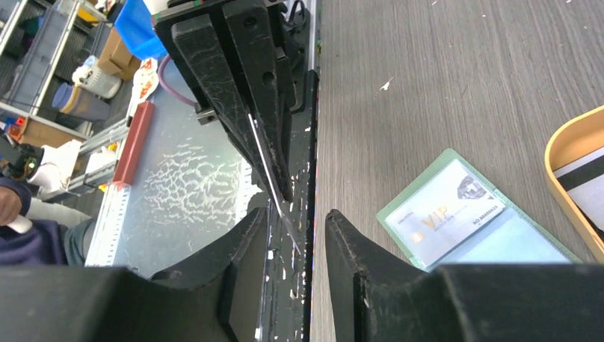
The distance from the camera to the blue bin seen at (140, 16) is 79.1 centimetres.
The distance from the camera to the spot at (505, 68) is 33.0 centimetres.
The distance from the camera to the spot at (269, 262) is 41.6 centimetres.
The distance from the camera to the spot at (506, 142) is 30.5 centimetres.
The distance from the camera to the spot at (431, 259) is 30.0 centimetres.
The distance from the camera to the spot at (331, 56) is 48.5 centimetres.
